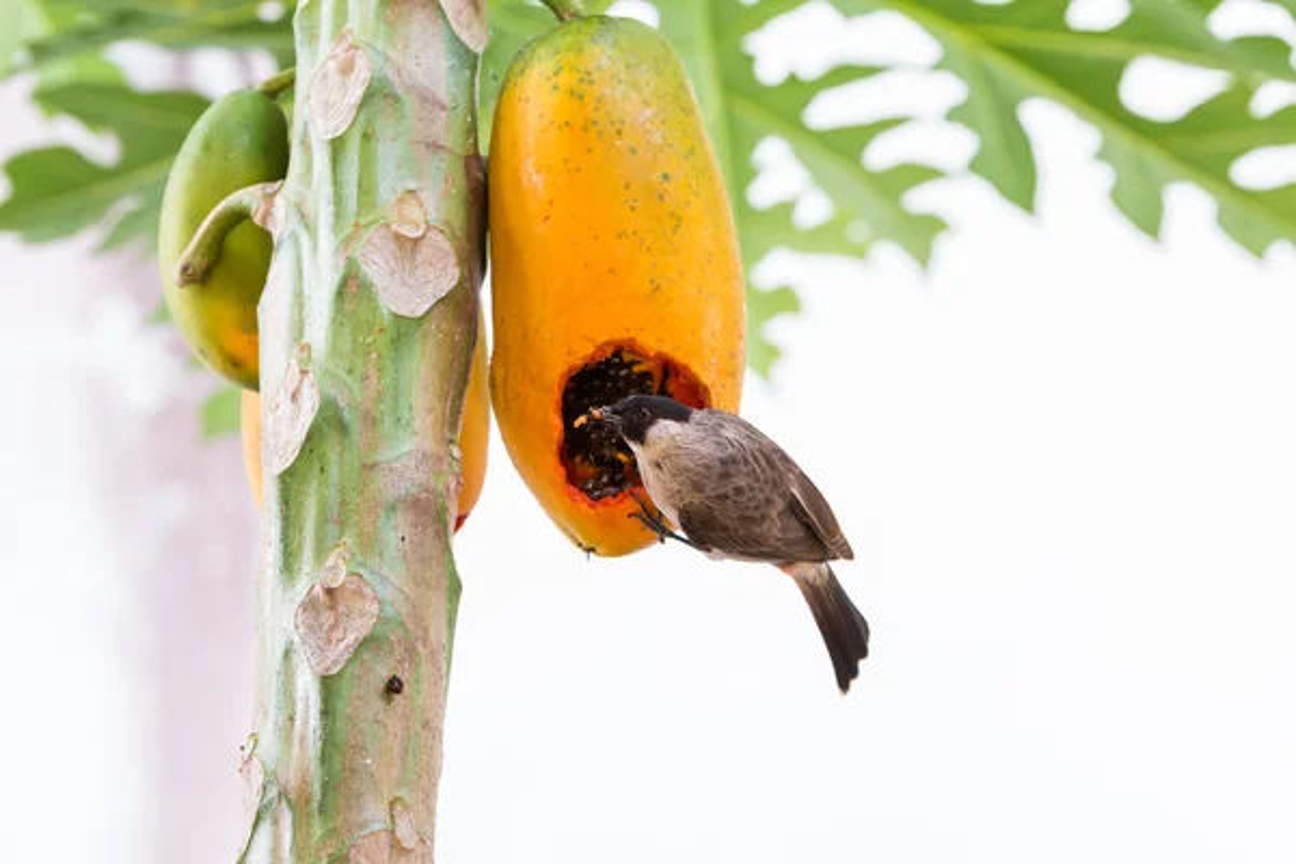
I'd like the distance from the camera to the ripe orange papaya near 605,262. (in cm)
125.2
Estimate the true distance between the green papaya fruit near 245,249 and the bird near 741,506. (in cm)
33.6
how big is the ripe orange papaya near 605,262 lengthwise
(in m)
0.289
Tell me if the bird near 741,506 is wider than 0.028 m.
Yes.
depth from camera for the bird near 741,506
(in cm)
120.7
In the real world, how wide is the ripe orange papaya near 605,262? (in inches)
5.3
